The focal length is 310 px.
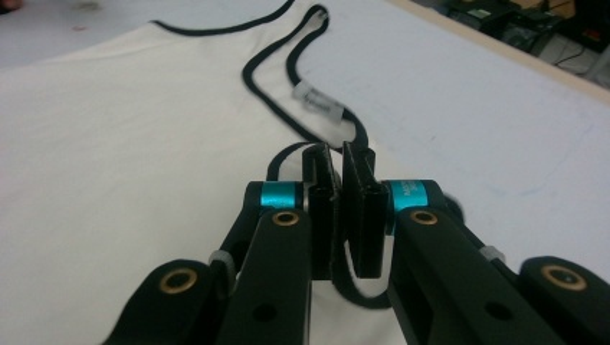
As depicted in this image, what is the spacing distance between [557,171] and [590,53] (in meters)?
2.117

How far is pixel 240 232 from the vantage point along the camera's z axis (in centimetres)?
8.0

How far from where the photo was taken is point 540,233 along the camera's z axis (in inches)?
7.25

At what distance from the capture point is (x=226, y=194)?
182mm

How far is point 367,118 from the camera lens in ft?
0.798

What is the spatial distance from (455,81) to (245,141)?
21.1 cm

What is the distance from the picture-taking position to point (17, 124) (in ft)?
0.675

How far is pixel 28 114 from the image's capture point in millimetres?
213

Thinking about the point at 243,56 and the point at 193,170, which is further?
the point at 243,56

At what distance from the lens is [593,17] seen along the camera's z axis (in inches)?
69.47

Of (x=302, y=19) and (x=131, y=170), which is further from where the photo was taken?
(x=302, y=19)

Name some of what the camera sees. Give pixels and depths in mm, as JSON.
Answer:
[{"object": "small white label", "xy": [318, 102], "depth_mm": 252}]

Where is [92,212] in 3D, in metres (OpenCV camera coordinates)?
(-0.113, 0.021, 0.166)

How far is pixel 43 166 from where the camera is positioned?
18.4cm

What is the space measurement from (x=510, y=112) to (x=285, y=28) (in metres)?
0.237

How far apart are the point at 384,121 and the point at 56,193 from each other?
218 millimetres

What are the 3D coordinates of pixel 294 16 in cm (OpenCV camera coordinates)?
(-1.2, -18.2, 36.4)

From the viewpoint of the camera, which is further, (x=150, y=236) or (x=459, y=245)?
(x=150, y=236)
